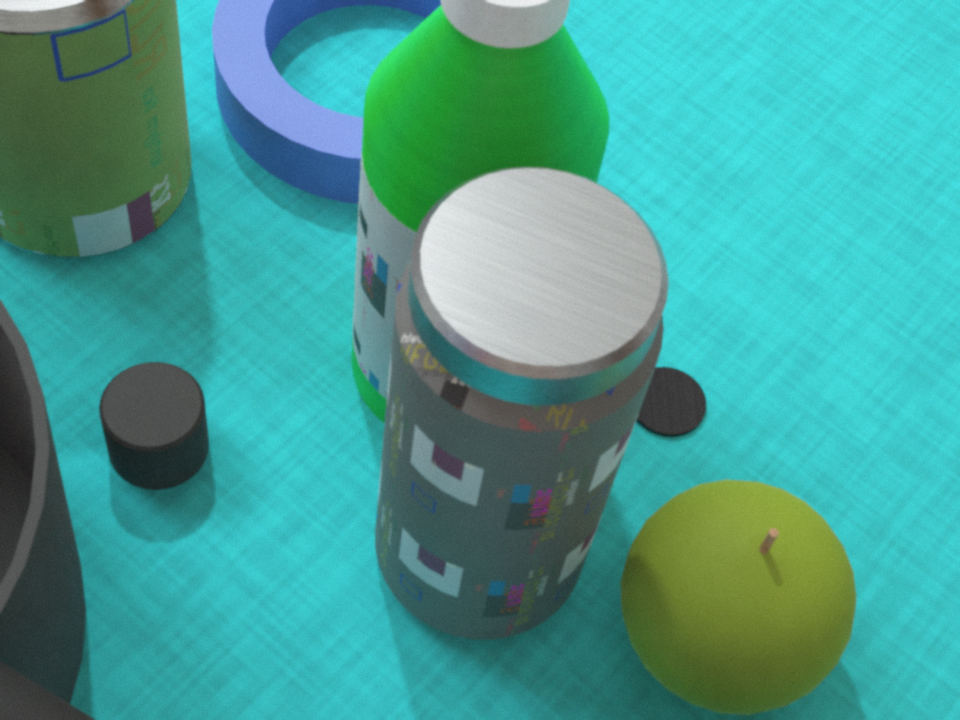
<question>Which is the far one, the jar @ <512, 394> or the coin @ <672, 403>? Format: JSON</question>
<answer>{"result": "coin"}</answer>
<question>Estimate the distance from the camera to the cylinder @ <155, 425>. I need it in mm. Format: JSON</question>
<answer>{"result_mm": 443}</answer>
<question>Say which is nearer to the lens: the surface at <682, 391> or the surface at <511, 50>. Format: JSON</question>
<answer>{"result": "surface at <511, 50>"}</answer>
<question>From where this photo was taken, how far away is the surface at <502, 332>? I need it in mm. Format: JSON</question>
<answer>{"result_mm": 327}</answer>
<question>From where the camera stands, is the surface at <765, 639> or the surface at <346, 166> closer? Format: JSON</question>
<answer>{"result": "surface at <765, 639>"}</answer>
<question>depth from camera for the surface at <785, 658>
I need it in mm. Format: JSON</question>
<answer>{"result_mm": 399}</answer>
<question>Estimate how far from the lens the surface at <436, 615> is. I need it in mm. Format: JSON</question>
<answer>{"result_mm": 431}</answer>
